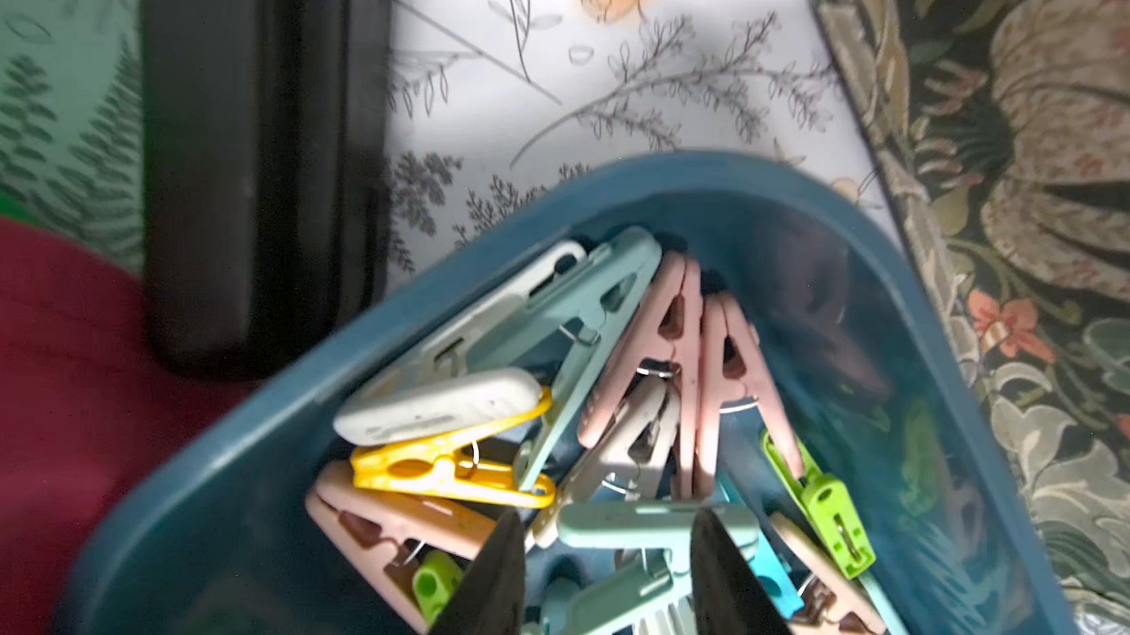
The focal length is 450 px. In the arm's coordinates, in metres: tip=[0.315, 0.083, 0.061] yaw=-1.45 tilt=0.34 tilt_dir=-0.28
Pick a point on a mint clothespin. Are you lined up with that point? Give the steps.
Mint clothespin: pixel (649, 525)
Going straight down, the gripper lands at: (590, 453)
Gap right in the image: about 0.015 m
Gap up in the image: about -0.013 m
Image right, in the arm's axes = (cos(yaw), sin(yaw)) = (cos(-1.45), sin(-1.45)) = (0.121, -0.993)
Image up, in the arm's axes = (-sin(yaw), cos(yaw)) = (0.993, 0.121)
Move = gap right * image right + gap up * image up = 0.015 * (0.121, -0.993) + (-0.013) * (0.993, 0.121) = (-0.011, -0.016) m
New position = tip + move = (0.315, 0.083) + (-0.011, -0.016) = (0.304, 0.067) m
Length of the move = sqrt((-0.011)^2 + (-0.016)^2) = 0.019 m
Lined up (within 0.02 m)? 0.019 < 0.02, so yes
